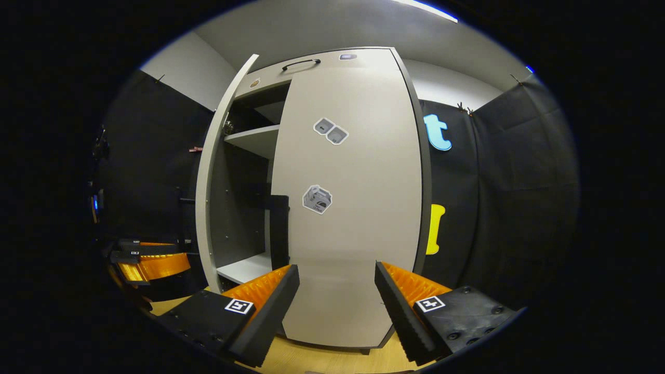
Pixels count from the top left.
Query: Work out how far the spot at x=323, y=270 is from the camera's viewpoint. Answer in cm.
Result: 23.5cm.
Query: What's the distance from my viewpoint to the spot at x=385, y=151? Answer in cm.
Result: 23.4cm.
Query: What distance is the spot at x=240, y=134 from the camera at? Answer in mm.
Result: 381mm.
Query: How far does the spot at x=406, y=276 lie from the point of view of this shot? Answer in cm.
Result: 10.8cm.
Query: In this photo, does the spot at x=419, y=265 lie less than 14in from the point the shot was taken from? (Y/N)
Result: Y.
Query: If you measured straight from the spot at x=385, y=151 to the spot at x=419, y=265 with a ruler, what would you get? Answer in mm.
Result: 210mm.
